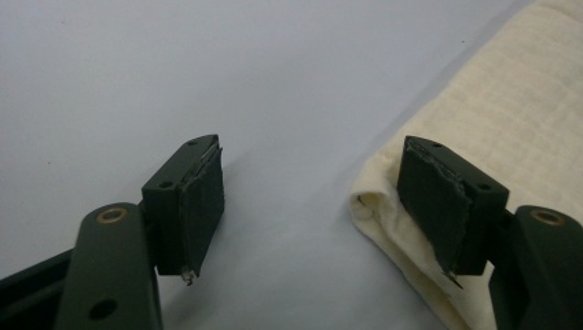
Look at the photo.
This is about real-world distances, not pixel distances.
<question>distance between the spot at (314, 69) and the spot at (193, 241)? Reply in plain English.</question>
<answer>Around 94 mm.</answer>
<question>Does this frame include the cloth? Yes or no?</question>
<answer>Yes</answer>
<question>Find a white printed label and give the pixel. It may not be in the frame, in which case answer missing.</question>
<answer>missing</answer>
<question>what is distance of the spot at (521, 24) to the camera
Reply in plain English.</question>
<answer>Approximately 154 mm.</answer>
